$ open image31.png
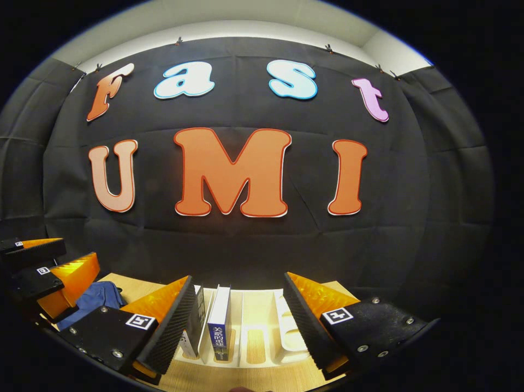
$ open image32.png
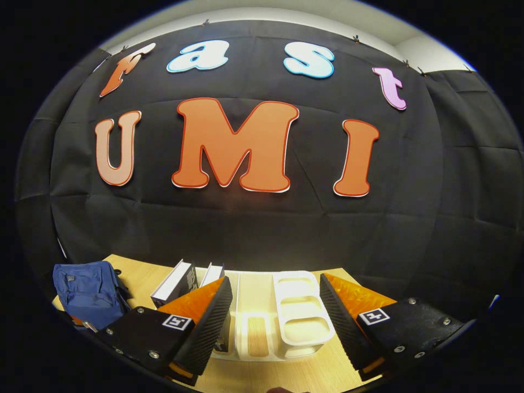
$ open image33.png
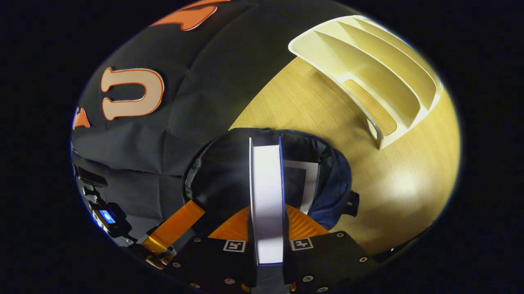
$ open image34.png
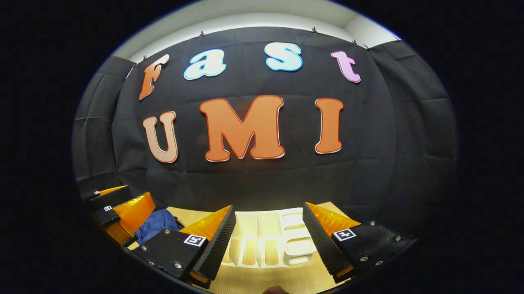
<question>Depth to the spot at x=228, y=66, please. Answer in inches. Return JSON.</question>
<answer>{"answer_in": 21.3}</answer>
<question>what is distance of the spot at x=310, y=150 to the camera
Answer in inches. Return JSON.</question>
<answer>{"answer_in": 25.1}</answer>
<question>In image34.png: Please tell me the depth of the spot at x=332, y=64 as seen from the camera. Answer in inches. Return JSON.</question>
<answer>{"answer_in": 21.8}</answer>
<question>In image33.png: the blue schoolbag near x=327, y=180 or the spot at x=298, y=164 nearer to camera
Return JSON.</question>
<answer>{"answer": "blue schoolbag near x=327, y=180"}</answer>
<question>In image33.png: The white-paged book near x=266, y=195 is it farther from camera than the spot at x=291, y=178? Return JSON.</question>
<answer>{"answer": false}</answer>
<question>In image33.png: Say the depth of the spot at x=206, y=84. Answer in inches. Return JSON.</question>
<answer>{"answer_in": 15.1}</answer>
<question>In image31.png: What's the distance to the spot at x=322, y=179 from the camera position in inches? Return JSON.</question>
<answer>{"answer_in": 22.9}</answer>
